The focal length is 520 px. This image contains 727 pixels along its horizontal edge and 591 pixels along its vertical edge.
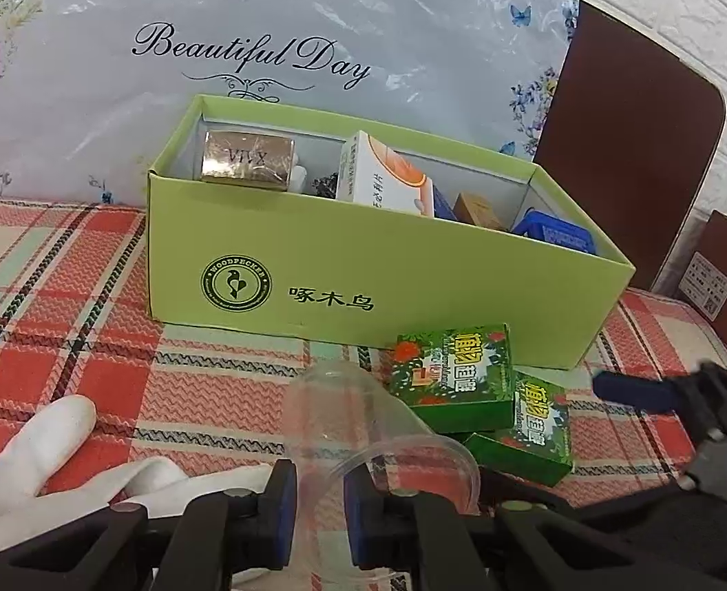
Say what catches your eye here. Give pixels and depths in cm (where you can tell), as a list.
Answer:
- clear plastic cup (348,416)
- white glove (51,452): 17.4 cm
- light green box (381,285): 27.1 cm

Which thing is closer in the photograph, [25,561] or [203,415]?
[25,561]

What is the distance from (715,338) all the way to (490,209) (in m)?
0.319

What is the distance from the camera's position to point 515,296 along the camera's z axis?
0.937 ft

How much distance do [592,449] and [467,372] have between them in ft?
0.359

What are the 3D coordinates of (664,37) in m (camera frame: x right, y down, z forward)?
(0.290, -0.252, 0.383)

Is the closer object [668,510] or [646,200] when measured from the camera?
[668,510]

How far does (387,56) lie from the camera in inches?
13.91

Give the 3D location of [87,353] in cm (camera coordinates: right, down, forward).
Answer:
(-14.0, 2.7, 23.3)

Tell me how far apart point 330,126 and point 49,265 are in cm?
22.2

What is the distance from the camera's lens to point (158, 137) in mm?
361

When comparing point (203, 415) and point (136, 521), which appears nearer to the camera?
point (136, 521)

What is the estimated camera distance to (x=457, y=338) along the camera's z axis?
272 millimetres

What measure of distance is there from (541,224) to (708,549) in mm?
216

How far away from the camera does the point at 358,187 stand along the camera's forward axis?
0.295 m

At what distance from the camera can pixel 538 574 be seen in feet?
0.222

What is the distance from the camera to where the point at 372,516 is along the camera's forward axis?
99 mm

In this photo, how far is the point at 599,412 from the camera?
1.017 feet
